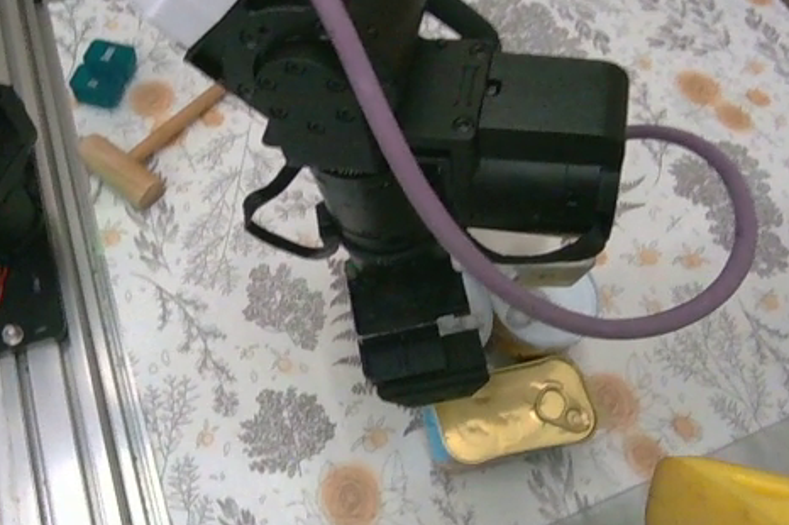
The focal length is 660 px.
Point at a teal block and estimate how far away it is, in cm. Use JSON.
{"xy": [105, 71], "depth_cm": 55.4}
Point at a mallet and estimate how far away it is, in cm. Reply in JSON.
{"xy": [144, 151], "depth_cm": 52.9}
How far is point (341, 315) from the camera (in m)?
0.484
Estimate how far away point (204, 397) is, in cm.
45.2
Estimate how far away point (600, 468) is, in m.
0.441
